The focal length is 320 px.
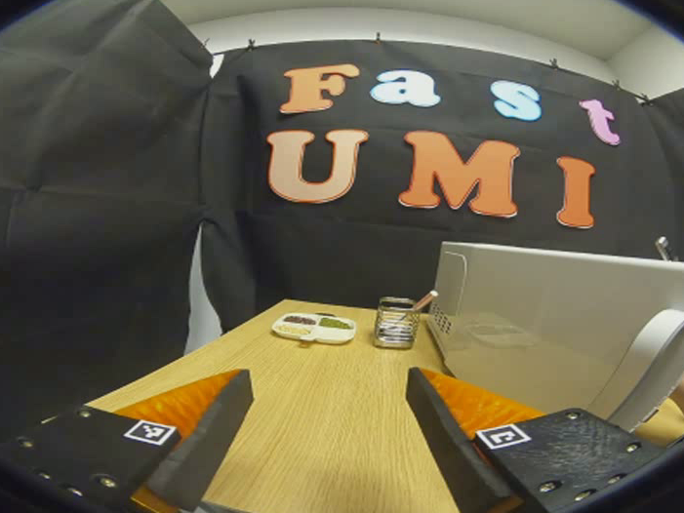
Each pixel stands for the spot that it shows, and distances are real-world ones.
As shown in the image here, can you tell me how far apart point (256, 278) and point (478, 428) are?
42.68 inches

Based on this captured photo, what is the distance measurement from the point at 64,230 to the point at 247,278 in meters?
0.690

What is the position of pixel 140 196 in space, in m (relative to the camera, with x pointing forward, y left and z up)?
(0.745, 0.576, 0.197)

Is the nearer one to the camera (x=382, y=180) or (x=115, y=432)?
(x=115, y=432)

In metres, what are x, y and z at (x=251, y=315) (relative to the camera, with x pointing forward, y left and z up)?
(1.120, 0.340, -0.254)

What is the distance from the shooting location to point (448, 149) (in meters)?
0.901

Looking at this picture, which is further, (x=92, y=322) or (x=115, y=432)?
(x=92, y=322)

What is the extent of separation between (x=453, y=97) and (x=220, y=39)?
1.115 metres

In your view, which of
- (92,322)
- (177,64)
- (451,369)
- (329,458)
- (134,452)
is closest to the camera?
(134,452)

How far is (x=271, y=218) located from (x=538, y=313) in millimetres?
901

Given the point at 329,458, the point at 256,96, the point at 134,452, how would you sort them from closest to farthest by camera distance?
the point at 134,452 < the point at 329,458 < the point at 256,96

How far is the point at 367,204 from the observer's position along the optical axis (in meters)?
0.969

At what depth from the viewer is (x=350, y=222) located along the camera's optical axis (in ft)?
3.242

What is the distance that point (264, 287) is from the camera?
3.573ft

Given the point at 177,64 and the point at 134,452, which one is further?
the point at 177,64

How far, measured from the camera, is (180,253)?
960 millimetres

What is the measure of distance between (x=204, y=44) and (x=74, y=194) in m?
1.095

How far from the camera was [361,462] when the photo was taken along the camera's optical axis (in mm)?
251

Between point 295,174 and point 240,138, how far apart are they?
0.967 ft

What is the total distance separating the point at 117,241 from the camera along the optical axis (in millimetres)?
675

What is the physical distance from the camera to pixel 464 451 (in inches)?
3.10

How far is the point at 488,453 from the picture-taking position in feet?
0.232

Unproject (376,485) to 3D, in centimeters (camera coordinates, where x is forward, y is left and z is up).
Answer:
(21.5, -3.6, -24.1)
